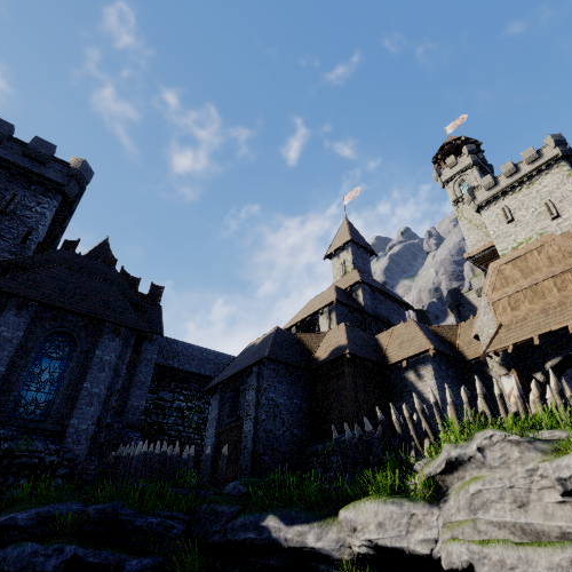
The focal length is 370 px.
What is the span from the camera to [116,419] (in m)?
22.8

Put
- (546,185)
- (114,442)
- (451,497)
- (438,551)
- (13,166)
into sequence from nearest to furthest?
(438,551) → (451,497) → (114,442) → (13,166) → (546,185)

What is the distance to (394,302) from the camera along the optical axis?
1212 inches

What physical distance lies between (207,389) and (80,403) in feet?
26.1

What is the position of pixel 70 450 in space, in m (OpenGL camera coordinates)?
(-8.42, -6.40, -15.78)

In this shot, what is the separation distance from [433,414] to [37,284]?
771 inches

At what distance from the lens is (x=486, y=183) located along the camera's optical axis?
41.5 metres

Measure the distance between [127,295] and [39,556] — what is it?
1451cm

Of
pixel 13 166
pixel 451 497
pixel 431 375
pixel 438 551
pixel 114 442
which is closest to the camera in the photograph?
pixel 438 551

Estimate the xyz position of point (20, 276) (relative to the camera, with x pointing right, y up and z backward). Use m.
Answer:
(-12.07, 0.53, -17.75)

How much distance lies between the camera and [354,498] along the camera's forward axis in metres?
11.3

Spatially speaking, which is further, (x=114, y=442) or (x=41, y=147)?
(x=41, y=147)

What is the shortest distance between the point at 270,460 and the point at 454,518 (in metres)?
11.0

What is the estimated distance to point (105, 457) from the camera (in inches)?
661

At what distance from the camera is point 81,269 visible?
75.1 feet

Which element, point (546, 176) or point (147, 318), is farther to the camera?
point (546, 176)

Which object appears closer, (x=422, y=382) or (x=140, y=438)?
(x=422, y=382)

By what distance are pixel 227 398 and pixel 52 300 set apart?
33.9ft

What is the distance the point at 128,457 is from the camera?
16096 mm

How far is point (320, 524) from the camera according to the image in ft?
33.3

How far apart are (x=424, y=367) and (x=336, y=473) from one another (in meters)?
6.73

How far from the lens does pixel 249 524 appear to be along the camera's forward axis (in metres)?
10.8

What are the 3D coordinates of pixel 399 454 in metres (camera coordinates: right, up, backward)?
(3.74, -5.41, -12.09)
